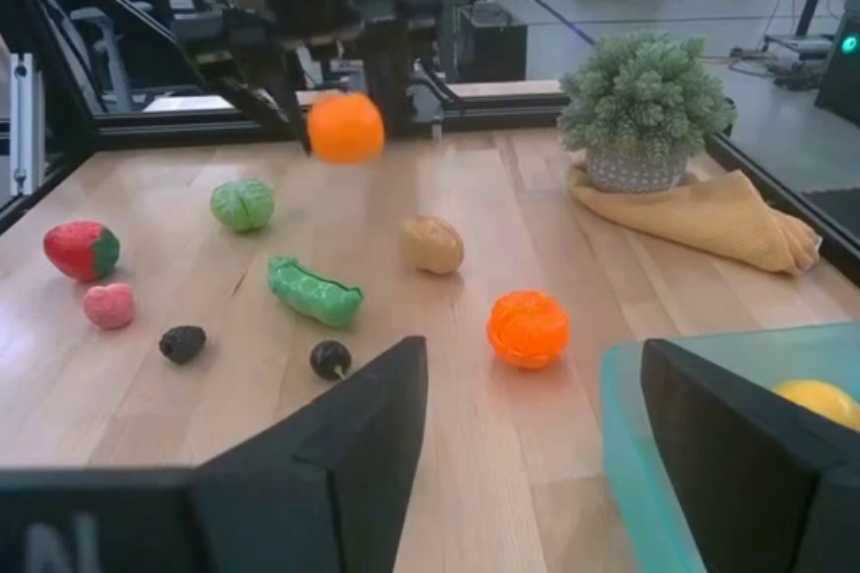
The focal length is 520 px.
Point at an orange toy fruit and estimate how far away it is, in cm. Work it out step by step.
Pixel: (527, 329)
Edges: (487, 330), (567, 330)
Size in pixels = 567 - 487 = 80 px
True size ≈ 5.0 cm
Distance from the camera = focal length · true size / size in pixels = 520 · 5.0 / 80 = 32.5 cm
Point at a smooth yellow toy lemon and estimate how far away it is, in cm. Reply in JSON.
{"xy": [841, 403], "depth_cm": 26.5}
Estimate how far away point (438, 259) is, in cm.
40.4
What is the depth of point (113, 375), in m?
0.33
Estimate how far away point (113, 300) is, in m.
0.36
